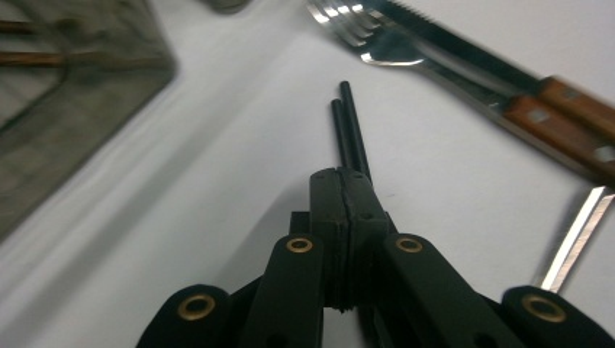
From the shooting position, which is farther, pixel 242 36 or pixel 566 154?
pixel 242 36

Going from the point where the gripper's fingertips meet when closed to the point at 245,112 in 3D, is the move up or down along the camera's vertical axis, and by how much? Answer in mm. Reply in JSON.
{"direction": "up", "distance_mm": 31}

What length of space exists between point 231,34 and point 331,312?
12.0cm

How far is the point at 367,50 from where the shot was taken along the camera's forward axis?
0.445 feet

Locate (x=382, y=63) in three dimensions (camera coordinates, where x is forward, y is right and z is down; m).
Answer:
(0.134, 0.033, -0.047)

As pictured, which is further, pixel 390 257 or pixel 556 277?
pixel 556 277

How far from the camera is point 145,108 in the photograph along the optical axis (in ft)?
0.406

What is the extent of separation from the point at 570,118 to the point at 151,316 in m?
0.166

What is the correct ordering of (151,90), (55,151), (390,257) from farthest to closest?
(151,90) → (55,151) → (390,257)

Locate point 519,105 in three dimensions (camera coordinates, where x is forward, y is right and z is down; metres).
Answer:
(0.121, 0.083, -0.026)

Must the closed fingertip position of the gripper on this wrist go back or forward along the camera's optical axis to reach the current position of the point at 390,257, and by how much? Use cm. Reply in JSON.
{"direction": "back", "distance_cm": 4.6}

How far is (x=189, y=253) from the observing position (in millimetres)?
105

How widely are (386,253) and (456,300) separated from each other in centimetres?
1.7

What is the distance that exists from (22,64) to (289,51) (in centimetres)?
10.6

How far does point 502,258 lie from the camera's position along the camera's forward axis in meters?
0.109

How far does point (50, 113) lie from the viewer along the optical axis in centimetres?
9.1

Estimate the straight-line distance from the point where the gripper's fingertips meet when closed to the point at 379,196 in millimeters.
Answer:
16

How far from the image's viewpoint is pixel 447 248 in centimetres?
11.0

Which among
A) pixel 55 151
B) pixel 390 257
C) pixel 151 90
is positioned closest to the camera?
pixel 390 257

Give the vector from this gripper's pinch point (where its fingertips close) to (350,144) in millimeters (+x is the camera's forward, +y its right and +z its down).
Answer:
(8, 6, -18)

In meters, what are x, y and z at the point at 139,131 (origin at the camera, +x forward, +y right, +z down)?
(0.120, -0.064, -0.016)

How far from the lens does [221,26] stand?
0.460ft

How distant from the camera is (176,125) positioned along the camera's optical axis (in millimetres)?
122

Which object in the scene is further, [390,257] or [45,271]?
[45,271]

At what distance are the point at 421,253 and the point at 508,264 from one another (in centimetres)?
6.3

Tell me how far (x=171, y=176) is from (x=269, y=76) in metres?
0.056

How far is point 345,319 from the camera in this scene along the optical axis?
89mm
